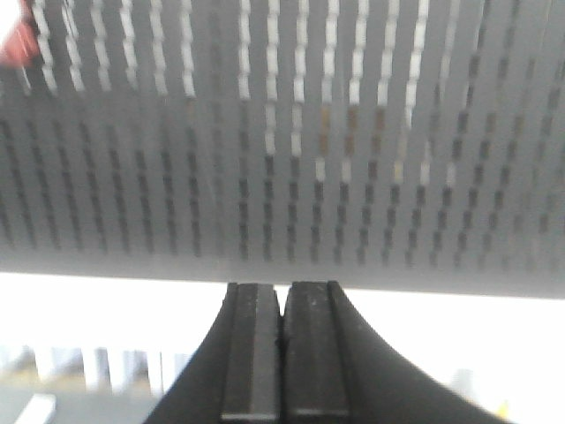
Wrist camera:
- How far is pixel (x=271, y=215) located from pixel (x=506, y=357)? Answer in mm.
- About 187mm
- Depth of pixel (x=180, y=153) from the viewer? Answer in mm.
- About 268mm
- What's the distance to the red blob at (x=15, y=44) from the camera position? Answer in mm.
- About 240mm
